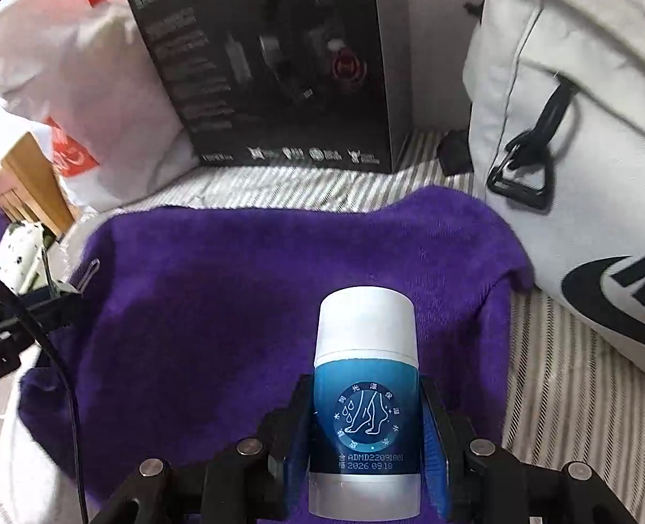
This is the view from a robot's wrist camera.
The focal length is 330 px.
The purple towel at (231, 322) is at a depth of 20.6 cm.
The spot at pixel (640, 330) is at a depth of 10.4 cm.
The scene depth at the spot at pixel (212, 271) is 23.6 cm.
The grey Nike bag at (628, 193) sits 9.1 cm from the camera.
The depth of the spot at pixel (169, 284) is 24.2 cm.
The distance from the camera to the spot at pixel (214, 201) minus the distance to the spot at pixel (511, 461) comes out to 24.6 cm.
